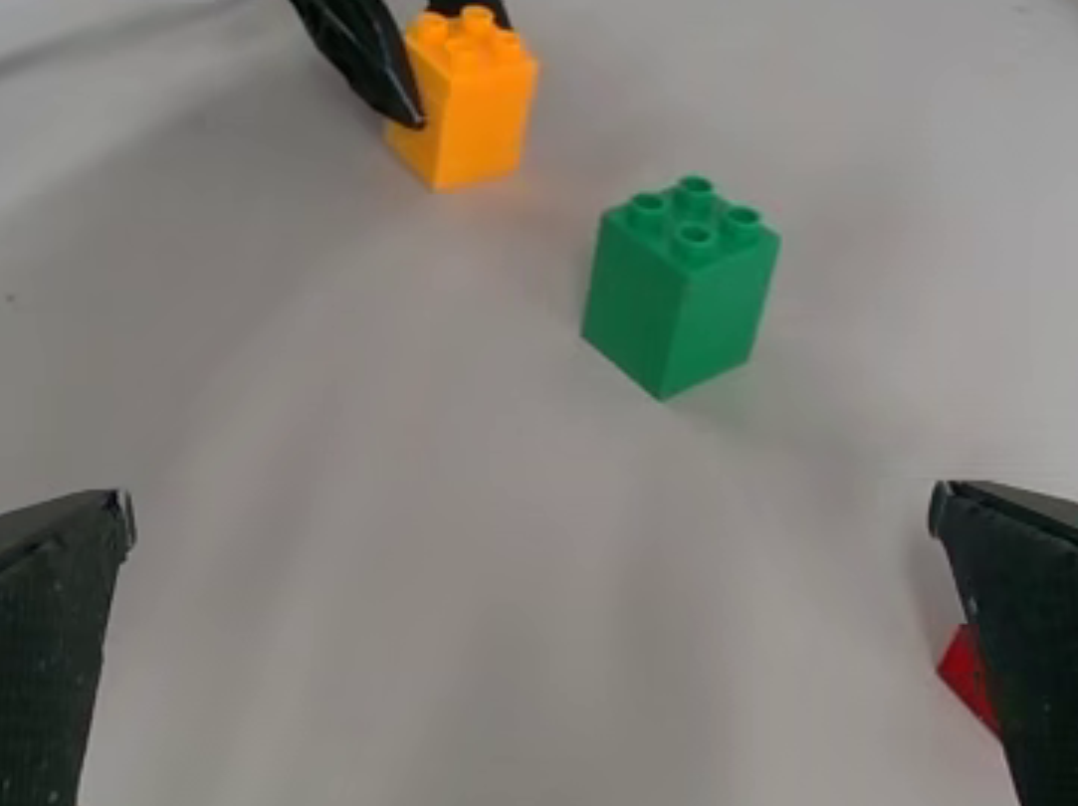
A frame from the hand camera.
Query: If the frame were rotated by two half-turns, where would the green cube at 685,285 sit relative to the orange cube at 461,91, left or right? Return JSON.
Result: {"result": "right"}
Query: If one person said the orange cube at 461,91 is left of the green cube at 685,285 and another said the green cube at 685,285 is left of the orange cube at 461,91, which claim would be wrong, the second claim or the first claim? Return JSON.
Result: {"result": "the second claim"}
